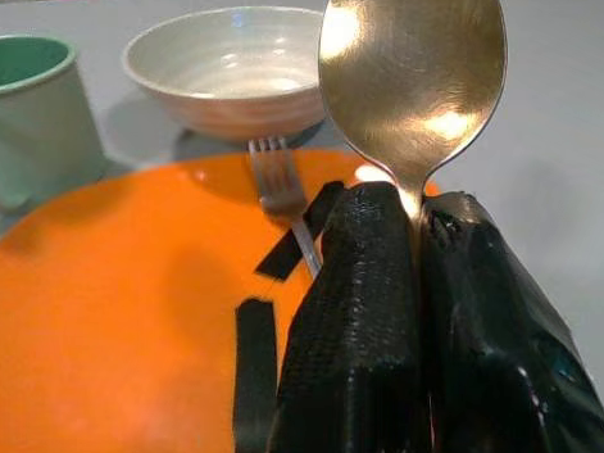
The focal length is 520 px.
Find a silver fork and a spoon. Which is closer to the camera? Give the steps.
Silver fork: pixel (282, 199), depth ≈ 28.0 cm
Spoon: pixel (413, 42), depth ≈ 11.6 cm
Compare the depths: 11.6 < 28.0
Closer: spoon
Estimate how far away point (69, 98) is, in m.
0.267
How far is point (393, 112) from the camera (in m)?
0.116
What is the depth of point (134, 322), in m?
0.226
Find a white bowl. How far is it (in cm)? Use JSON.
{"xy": [231, 73], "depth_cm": 37.2}
